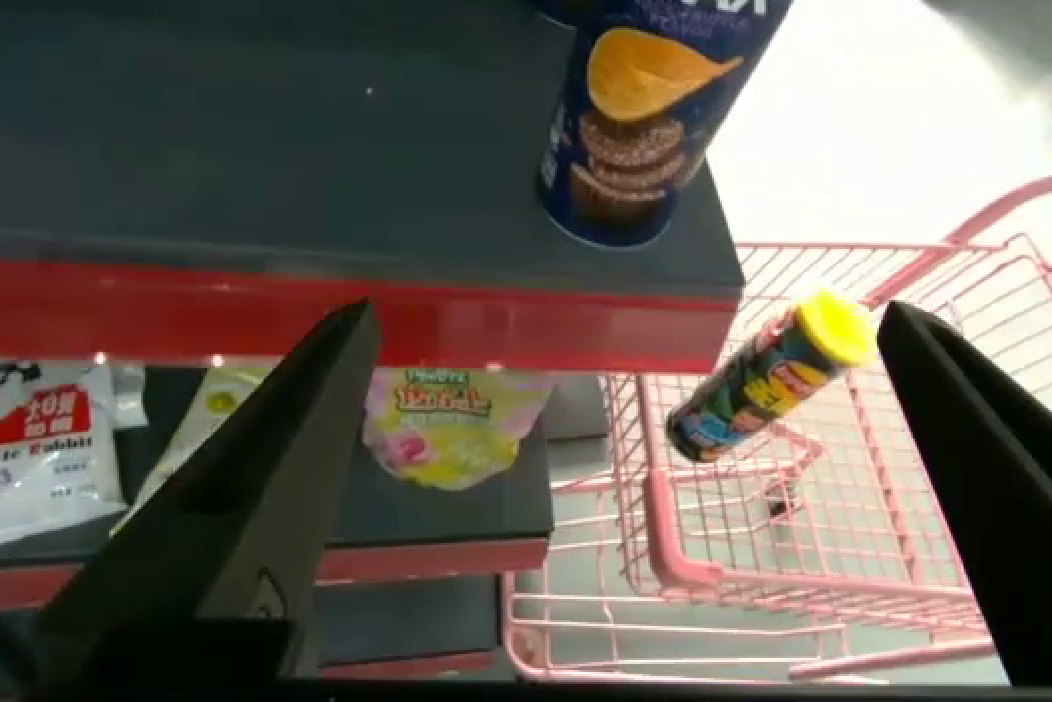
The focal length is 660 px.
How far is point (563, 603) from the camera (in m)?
1.06
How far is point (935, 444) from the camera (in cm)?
10.6
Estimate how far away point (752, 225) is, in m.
1.78
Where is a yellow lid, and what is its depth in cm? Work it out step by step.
Location: (832, 321)
Edge pixels: (809, 299), (868, 358)
Span in pixels = √((868 − 809)² + (358 − 299)²) = 83 px
Real span ≈ 5.9 cm
Distance = focal length × real span / span in pixels = 660 × 5.9 / 83 = 46.9 cm
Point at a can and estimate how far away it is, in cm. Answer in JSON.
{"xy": [669, 38], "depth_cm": 20.8}
